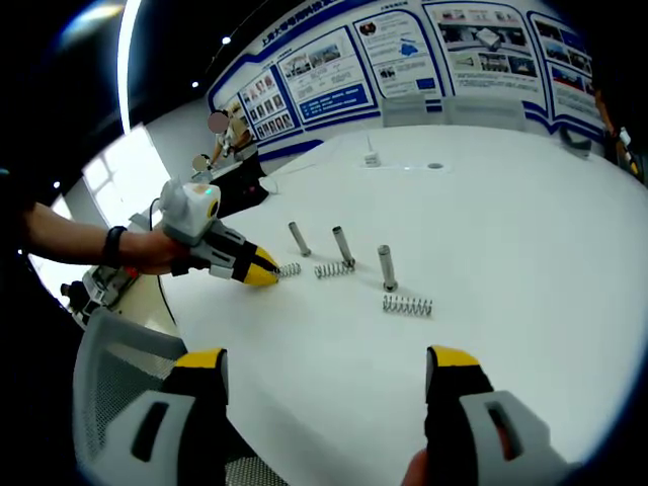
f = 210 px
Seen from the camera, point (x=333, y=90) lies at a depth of 1972 millimeters.
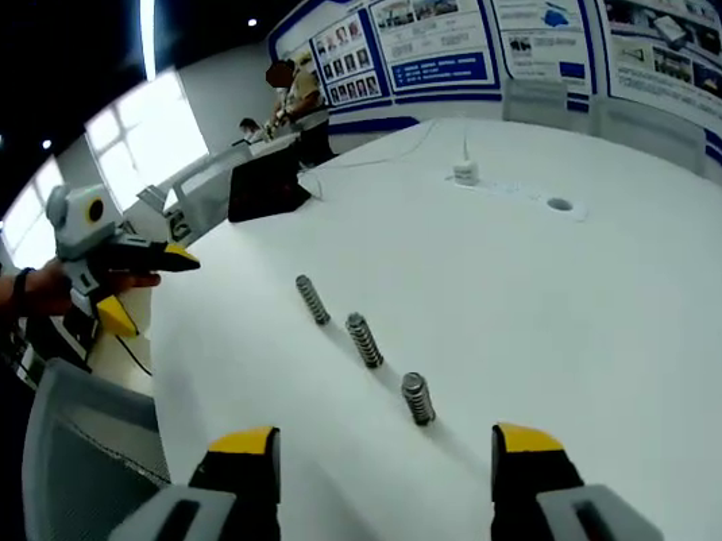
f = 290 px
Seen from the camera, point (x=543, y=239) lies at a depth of 291 millimeters.
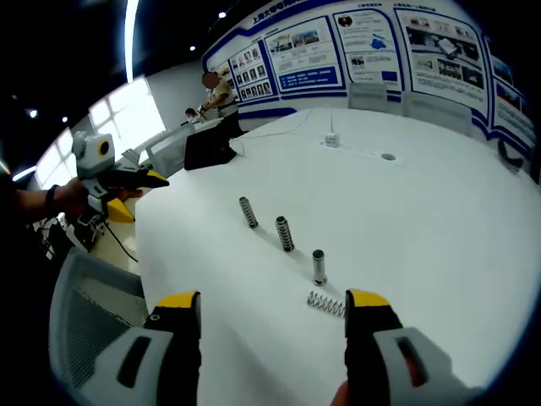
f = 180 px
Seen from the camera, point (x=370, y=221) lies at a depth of 244 millimeters.
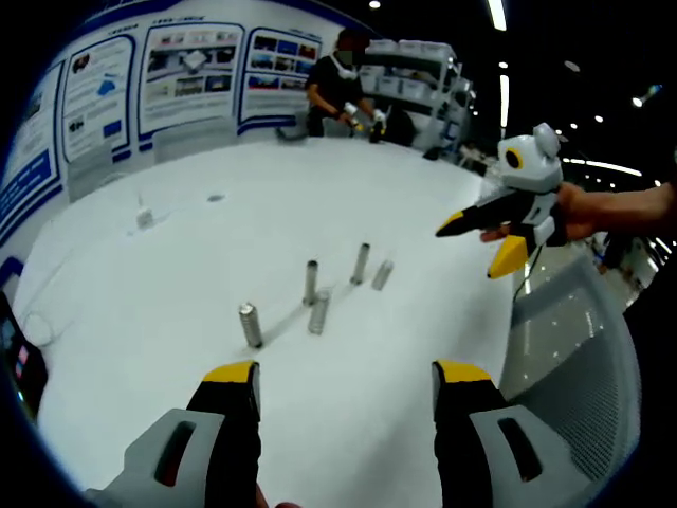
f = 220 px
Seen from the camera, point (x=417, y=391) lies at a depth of 183 millimeters.
